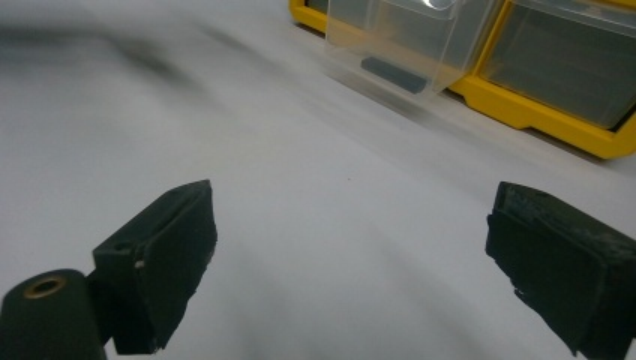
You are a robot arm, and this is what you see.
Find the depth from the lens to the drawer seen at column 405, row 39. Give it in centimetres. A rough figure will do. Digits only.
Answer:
25
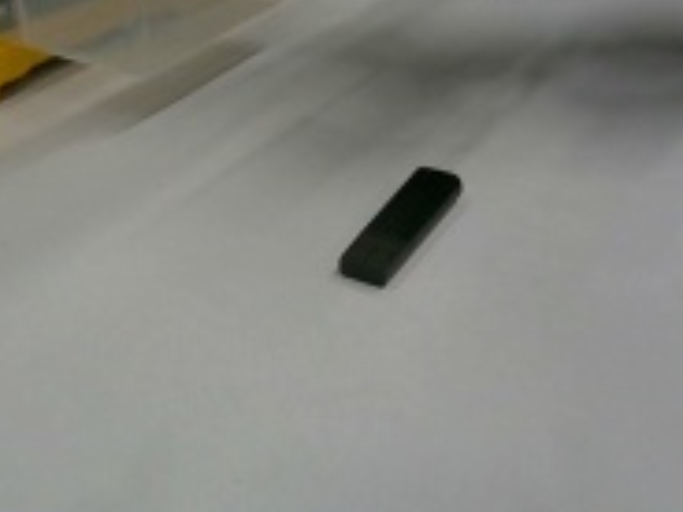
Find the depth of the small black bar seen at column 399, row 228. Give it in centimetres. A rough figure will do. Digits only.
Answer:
26
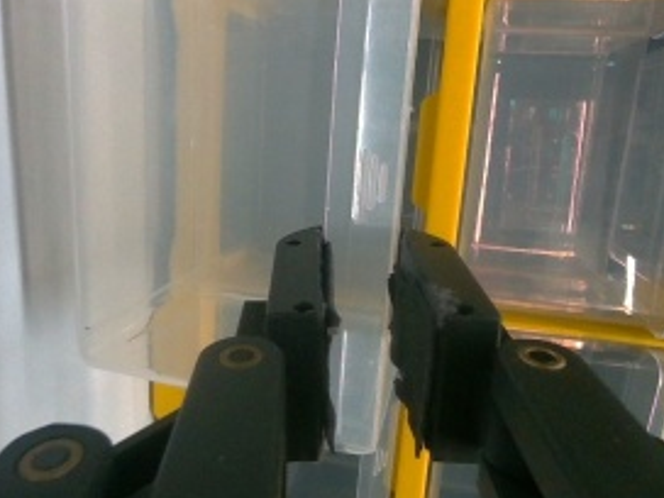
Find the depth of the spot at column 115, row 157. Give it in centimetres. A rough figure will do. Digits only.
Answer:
17
